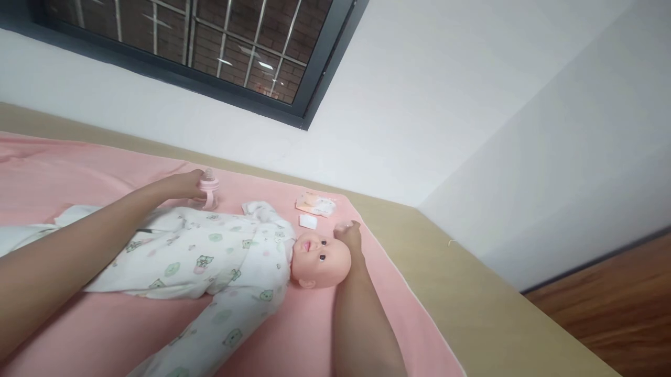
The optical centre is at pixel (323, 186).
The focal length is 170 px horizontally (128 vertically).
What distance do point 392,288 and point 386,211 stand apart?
1.426 feet

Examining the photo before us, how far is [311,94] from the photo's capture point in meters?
0.690

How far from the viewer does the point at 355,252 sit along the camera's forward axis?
0.389m

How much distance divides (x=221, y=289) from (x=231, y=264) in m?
0.045

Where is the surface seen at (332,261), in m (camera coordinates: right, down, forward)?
(0.014, 0.160, 0.276)

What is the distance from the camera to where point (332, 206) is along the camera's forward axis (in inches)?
22.21

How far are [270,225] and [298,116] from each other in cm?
61.9

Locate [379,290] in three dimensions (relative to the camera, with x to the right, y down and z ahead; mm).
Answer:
(121, 299, 372)

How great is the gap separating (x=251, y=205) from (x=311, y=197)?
0.190 metres

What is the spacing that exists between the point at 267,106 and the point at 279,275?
2.440 feet

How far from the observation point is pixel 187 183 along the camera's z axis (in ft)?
1.014

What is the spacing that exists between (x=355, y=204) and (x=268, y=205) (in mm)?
413

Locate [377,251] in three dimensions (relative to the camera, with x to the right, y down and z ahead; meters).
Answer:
(0.153, 0.246, 0.492)

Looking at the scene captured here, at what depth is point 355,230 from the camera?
18.48 inches

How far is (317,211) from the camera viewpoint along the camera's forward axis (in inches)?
21.78

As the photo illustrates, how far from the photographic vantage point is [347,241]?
0.423 metres

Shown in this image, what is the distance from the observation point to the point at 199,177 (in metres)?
0.349

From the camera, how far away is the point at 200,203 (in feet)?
1.291
